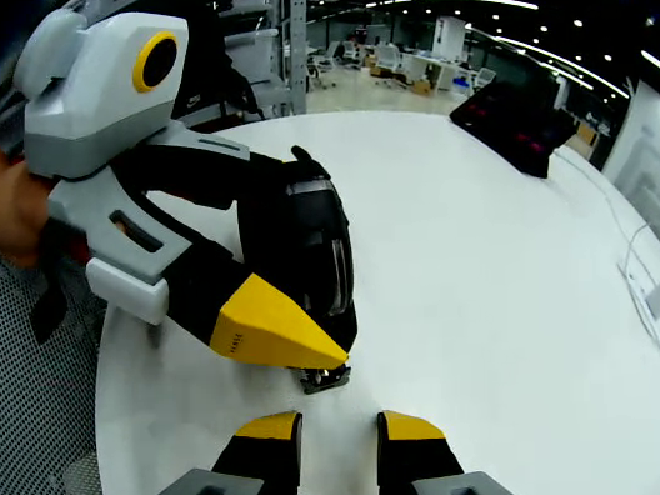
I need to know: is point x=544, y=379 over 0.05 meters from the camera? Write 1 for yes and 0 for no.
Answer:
1
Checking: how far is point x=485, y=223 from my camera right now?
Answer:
0.235 meters
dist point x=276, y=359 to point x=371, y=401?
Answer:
0.069 meters
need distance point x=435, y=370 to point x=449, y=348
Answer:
0.019 meters
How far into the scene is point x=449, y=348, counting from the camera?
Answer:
0.148 meters
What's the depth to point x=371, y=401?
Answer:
0.127 meters
